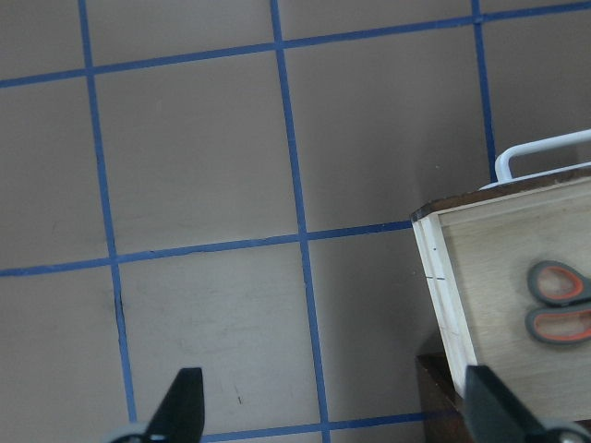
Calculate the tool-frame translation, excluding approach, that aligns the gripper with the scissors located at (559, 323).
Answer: right 0.235 m / down 0.064 m
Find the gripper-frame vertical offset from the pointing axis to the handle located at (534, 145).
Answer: up 0.104 m
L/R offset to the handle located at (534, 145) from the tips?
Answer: right 0.204 m
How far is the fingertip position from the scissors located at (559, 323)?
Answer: about 0.341 m
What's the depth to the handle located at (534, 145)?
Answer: about 0.391 m
